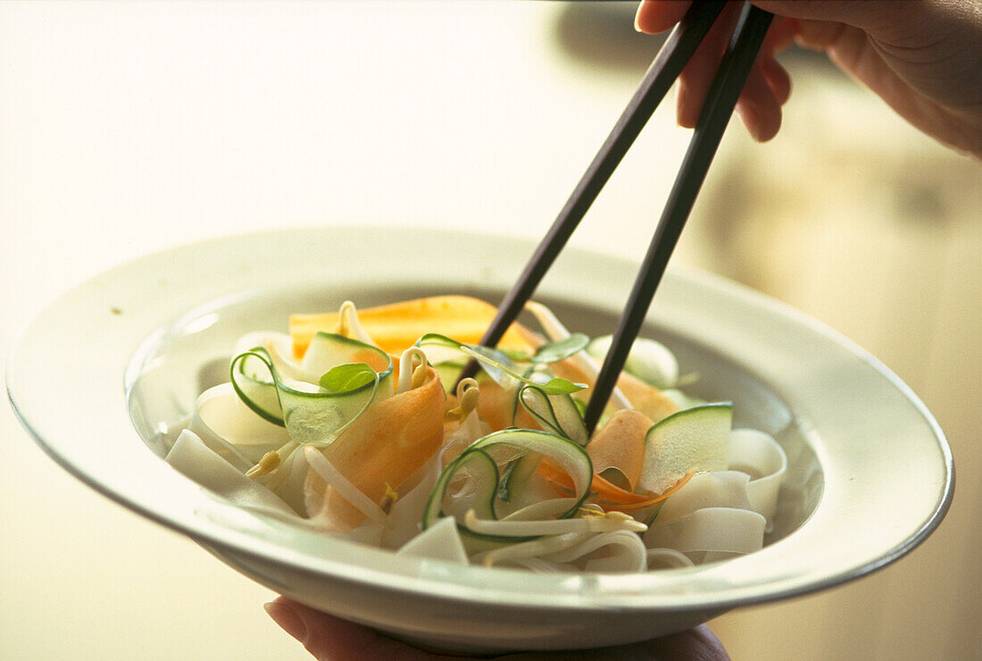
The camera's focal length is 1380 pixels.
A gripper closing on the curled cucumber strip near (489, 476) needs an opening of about 30 mm.
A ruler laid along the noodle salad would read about 169 mm.
